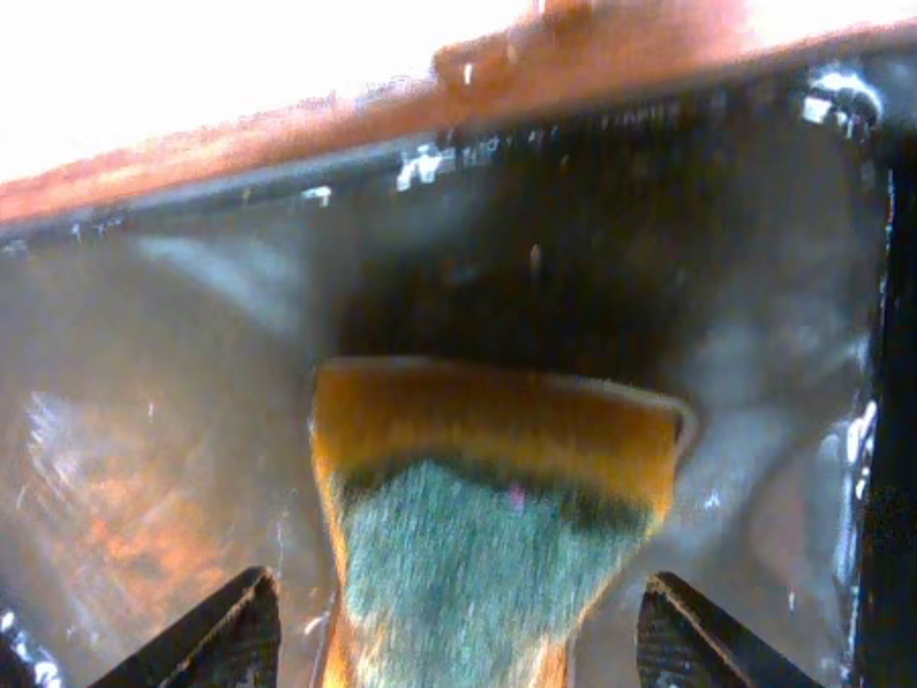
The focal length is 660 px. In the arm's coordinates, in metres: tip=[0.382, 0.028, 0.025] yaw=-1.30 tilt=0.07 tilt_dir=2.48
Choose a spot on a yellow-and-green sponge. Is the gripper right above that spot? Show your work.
Yellow-and-green sponge: pixel (493, 530)
Going straight down, the gripper lands at: (454, 606)
Gap right in the image ≈ 0.006 m
Gap up in the image ≈ 0.013 m
Image right, in the arm's axes = (cos(yaw), sin(yaw)) = (cos(-1.30), sin(-1.30)) = (0.267, -0.964)
Image up, in the arm's axes = (-sin(yaw), cos(yaw)) = (0.964, 0.267)
Move = gap right · image right + gap up · image up = 0.006 · (0.267, -0.964) + 0.013 · (0.964, 0.267) = (0.014, -0.002) m
New position = tip + move = (0.382, 0.028) + (0.014, -0.002) = (0.396, 0.026) m
Length of the move = √(0.014² + (-0.002)²) = 0.014 m
Lined up (within 0.02 m)? 0.014 < 0.02, so yes
